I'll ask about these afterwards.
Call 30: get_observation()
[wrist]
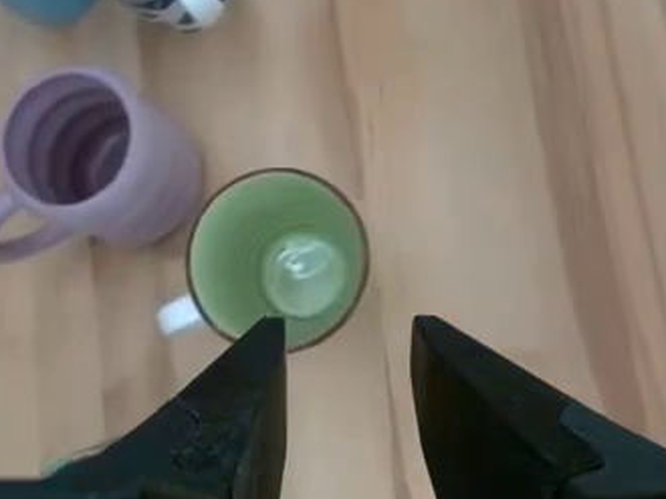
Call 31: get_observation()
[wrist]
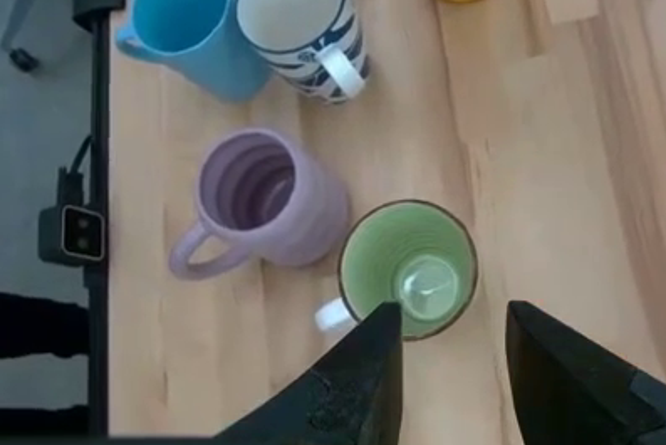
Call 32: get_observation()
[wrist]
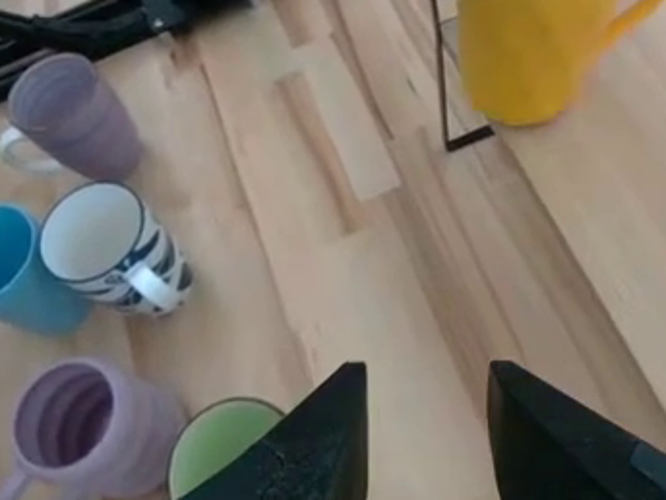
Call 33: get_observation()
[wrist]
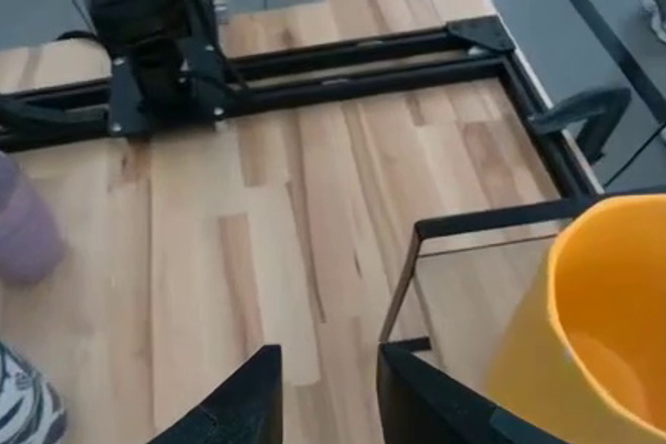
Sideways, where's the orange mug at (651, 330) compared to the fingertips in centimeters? 13.7 cm right
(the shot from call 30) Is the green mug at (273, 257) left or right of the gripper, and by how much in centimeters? 2.3 cm left
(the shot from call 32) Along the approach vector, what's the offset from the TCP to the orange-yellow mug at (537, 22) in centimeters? Approximately 23.5 cm
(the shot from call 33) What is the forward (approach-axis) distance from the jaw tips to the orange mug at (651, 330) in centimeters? Approximately 8.3 cm
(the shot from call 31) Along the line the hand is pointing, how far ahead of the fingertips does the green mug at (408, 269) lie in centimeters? Approximately 29.8 cm
